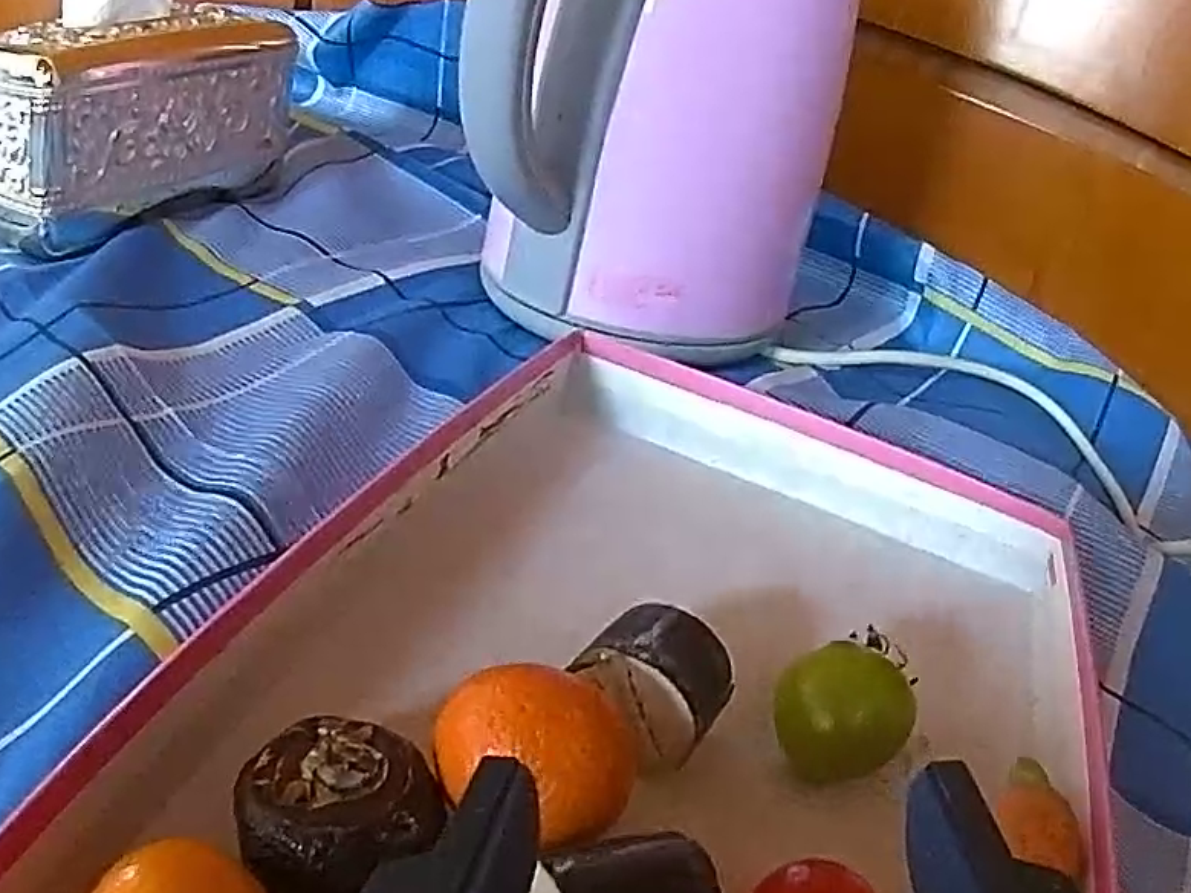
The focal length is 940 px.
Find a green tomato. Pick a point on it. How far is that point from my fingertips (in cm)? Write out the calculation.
Where the fingertips would meet: at (716, 774), depth ≈ 13.1 cm
Green tomato: at (841, 714), depth ≈ 21.1 cm
Ahead = object depth - fingertip depth = 21.1 - 13.1 = 8.0 cm
Right of the fingertips ≈ 2.8 cm
Down from the fingertips ≈ 0.7 cm
Total distance = √(ahead² + right² + down²) = √(8.0² + 2.8² + 0.7²) = 8.5 cm
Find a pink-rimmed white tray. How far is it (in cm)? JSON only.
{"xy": [817, 470], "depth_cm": 32.1}
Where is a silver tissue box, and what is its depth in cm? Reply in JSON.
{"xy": [121, 123], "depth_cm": 34.2}
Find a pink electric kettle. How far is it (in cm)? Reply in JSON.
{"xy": [671, 55], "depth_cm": 31.6}
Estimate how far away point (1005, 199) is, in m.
0.503
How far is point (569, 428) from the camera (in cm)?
31.7
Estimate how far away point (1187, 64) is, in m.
0.426
